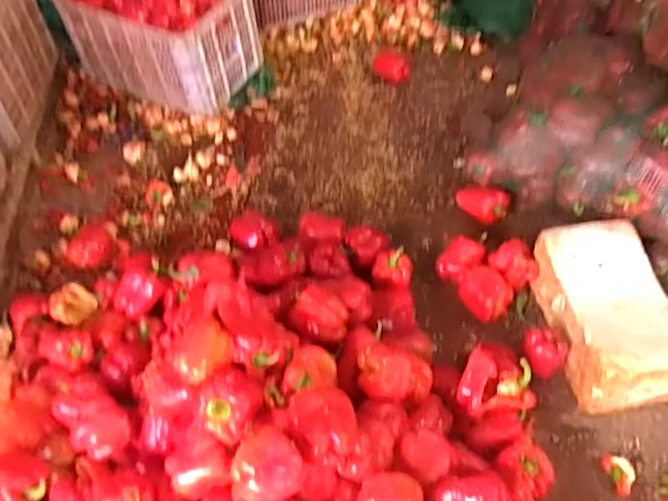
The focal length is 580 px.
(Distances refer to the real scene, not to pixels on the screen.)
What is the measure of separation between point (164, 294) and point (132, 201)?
374 mm

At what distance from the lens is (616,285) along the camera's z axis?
112.0 centimetres

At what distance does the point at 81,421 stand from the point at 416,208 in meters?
0.890

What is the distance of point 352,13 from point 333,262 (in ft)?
3.458

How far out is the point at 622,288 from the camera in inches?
43.97

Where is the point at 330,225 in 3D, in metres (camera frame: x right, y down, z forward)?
(-0.009, -0.059, 1.389)

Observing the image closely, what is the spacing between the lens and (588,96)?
1.266 m

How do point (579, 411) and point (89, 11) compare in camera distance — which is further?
point (89, 11)

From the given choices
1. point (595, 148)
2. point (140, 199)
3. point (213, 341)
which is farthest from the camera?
point (140, 199)

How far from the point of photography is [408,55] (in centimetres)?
185.7

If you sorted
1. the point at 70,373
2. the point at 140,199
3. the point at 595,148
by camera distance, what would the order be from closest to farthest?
the point at 70,373
the point at 595,148
the point at 140,199

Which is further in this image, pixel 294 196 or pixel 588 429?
pixel 294 196

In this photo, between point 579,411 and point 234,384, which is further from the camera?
point 579,411

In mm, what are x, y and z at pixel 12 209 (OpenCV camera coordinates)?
(-729, -93, 1334)

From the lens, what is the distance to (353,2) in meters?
1.982

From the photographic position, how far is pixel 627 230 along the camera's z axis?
1215 mm

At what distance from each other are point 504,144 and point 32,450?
3.696 feet

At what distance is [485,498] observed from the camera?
0.946 m

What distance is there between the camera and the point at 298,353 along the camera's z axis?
119.2 centimetres

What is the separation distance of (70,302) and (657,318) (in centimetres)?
118.2

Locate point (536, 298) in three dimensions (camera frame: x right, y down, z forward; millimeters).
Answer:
(434, 102, 1253)

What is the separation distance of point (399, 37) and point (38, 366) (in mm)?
1439

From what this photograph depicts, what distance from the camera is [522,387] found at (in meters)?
1.066
